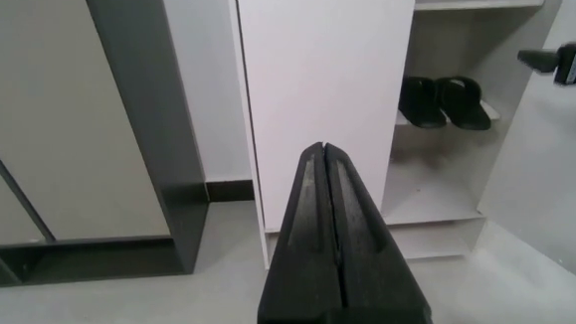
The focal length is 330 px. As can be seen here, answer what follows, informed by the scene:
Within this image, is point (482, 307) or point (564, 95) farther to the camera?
point (482, 307)

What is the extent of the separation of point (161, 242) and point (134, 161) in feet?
1.071

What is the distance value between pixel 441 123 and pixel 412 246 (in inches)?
15.42

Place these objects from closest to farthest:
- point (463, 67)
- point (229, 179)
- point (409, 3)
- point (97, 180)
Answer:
point (409, 3) → point (97, 180) → point (463, 67) → point (229, 179)

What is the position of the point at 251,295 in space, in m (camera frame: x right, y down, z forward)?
(-0.095, 0.341, 0.809)

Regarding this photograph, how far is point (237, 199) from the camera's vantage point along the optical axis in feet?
3.545

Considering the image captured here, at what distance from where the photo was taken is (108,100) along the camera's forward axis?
0.566 metres

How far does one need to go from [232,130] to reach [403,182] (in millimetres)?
513

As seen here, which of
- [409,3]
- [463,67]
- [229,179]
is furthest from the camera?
[229,179]

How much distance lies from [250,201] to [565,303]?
907 mm

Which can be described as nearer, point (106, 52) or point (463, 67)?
point (106, 52)

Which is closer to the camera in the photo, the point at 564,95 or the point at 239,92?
the point at 564,95

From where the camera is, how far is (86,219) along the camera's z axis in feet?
2.368

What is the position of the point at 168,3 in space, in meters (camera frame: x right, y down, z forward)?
(-0.282, -0.374, 0.766)

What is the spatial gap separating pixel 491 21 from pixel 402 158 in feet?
1.343

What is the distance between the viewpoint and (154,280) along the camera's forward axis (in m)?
0.849

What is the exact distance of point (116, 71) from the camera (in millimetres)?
542

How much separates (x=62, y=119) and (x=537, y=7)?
2.932ft

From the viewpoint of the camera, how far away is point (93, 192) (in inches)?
26.81

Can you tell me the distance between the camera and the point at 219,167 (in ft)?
3.374

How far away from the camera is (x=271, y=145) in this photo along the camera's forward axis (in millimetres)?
635

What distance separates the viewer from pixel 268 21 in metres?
0.509

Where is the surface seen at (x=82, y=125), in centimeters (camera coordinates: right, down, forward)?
(-37.8, -6.6, 59.2)
